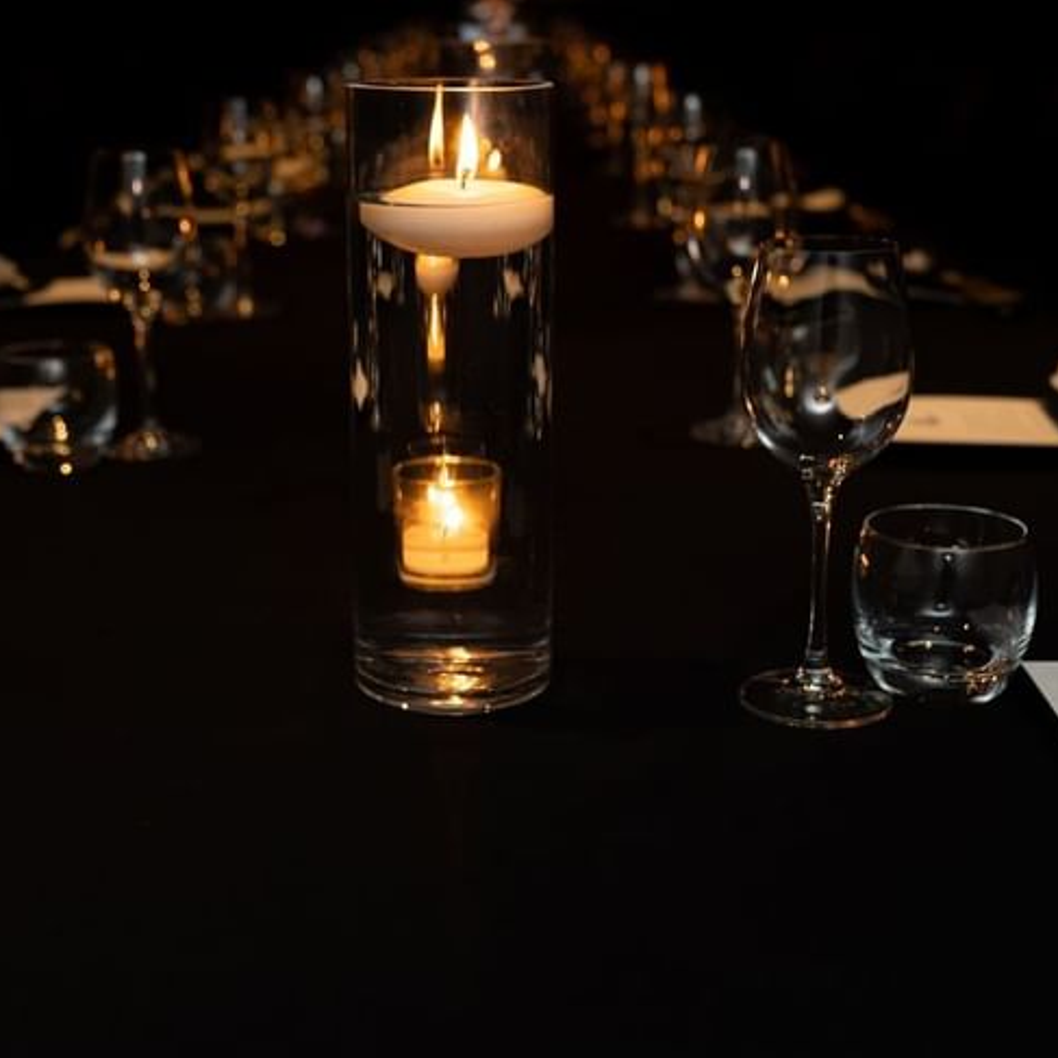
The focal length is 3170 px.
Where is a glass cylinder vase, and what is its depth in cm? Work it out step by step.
Location: (452, 392)
Edges: (448, 79), (452, 713)
Size in the image = √((452 - 448)² + (713 - 79)²) = 634 px
True size ≈ 26.5 cm
Depth = focal length · true size / size in the image = 3170 · 26.5 / 634 = 132.5 cm
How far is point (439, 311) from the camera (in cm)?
132.4
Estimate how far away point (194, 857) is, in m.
1.171
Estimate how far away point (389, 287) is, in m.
1.325
